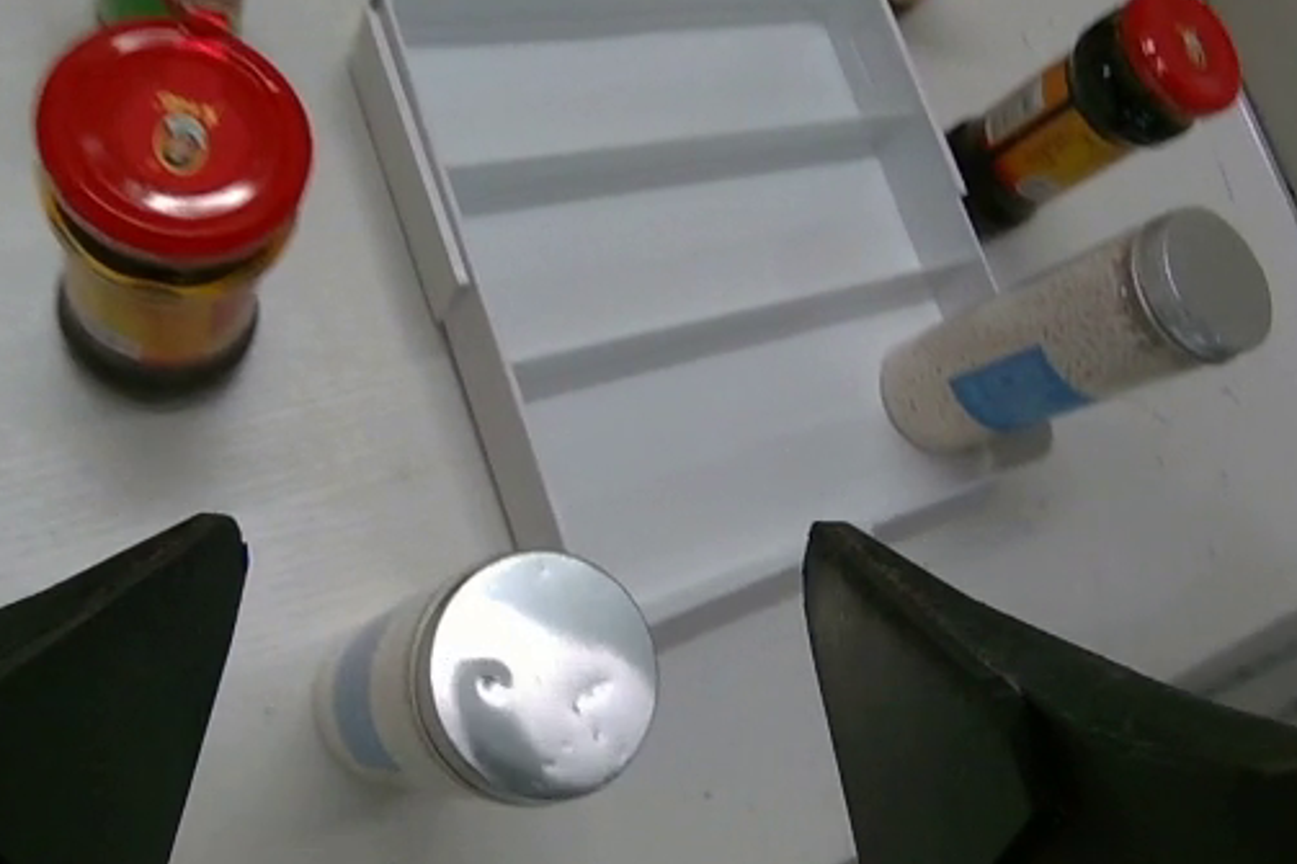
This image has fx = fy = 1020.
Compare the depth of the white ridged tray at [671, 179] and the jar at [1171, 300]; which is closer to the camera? the jar
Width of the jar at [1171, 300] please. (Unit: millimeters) 54 mm
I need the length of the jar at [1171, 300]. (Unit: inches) 6.2 in
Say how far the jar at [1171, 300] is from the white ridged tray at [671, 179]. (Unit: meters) 0.212 m
